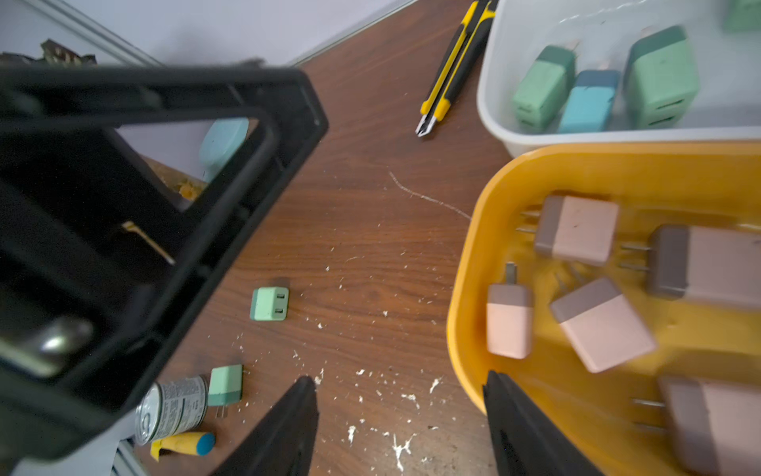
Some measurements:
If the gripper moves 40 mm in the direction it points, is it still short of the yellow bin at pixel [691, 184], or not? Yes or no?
yes

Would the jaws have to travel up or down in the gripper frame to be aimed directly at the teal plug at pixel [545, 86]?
up

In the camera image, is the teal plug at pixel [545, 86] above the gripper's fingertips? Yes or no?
yes

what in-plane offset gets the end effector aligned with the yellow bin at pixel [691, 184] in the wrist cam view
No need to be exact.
175 mm to the right, then 45 mm up

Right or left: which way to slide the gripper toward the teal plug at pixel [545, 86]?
right

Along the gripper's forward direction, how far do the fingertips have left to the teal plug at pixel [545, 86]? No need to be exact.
179 mm

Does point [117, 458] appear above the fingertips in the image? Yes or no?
no

